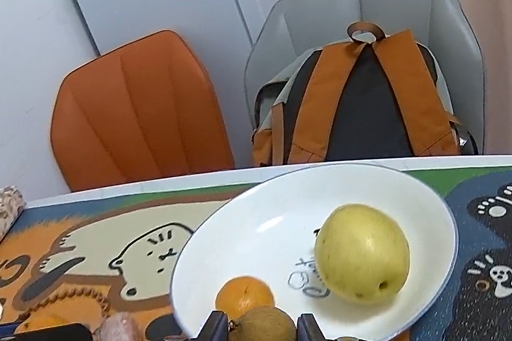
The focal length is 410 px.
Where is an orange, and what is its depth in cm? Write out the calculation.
Location: (245, 293)
Endpoints: (215, 305), (268, 286)
Size in pixels = sqrt((268 - 215)^2 + (305 - 286)^2) = 56 px
Actual size: about 3.8 cm
Distance = focal length * actual size / size in pixels = 410 * 3.8 / 56 = 27.8 cm
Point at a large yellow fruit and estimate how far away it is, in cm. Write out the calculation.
Location: (360, 248)
Endpoints: (321, 226), (404, 284)
Size in pixels = sqrt((404 - 321)^2 + (284 - 226)^2) = 101 px
Actual size: about 6.4 cm
Distance = focal length * actual size / size in pixels = 410 * 6.4 / 101 = 26.0 cm
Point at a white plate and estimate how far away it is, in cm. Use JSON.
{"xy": [263, 236], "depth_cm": 35.7}
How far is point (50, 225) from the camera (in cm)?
57.0
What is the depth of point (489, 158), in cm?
37.2
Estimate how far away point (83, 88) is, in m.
1.033
